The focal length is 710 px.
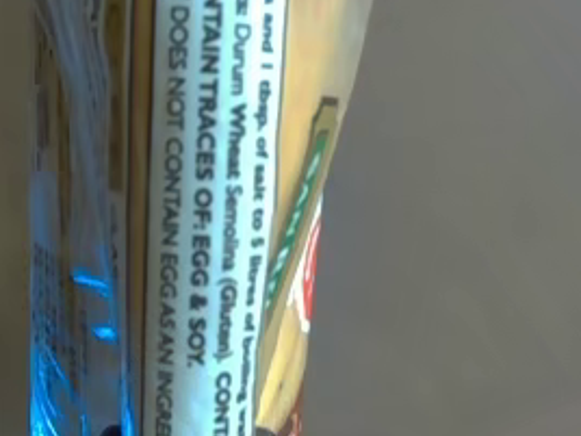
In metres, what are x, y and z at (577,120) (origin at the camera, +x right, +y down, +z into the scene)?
(0.081, -0.028, 0.214)

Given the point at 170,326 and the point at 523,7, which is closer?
the point at 170,326

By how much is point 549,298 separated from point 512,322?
0.014 metres

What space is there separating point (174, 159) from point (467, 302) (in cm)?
20.0

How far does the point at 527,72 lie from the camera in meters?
0.212

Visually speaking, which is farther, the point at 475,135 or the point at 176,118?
the point at 475,135

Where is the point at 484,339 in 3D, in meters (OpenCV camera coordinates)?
(0.063, 0.040, 0.243)

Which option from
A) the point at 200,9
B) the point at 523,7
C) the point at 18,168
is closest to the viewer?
the point at 200,9

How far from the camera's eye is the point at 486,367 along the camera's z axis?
9.71 inches

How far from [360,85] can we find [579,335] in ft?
0.344

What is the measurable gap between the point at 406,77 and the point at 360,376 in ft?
0.349

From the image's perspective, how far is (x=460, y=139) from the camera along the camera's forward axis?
22.2cm

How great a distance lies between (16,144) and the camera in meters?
0.251

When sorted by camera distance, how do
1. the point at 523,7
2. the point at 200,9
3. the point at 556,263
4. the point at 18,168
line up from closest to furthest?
the point at 200,9 < the point at 523,7 < the point at 556,263 < the point at 18,168

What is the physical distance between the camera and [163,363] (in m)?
0.057

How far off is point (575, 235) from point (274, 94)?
192 millimetres

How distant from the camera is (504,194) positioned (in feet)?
0.740

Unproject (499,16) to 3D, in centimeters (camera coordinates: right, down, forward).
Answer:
(5.8, -5.7, 20.8)

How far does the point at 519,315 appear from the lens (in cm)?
23.8

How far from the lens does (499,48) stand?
211 millimetres

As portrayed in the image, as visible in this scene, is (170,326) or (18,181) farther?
(18,181)

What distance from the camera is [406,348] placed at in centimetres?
25.0
